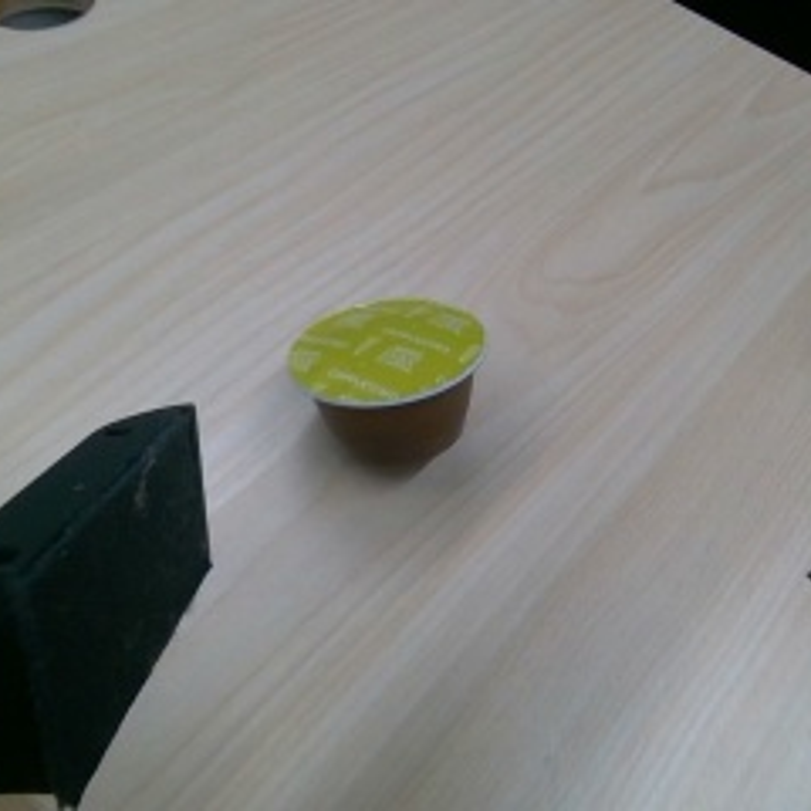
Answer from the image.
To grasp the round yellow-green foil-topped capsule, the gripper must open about 5 cm.
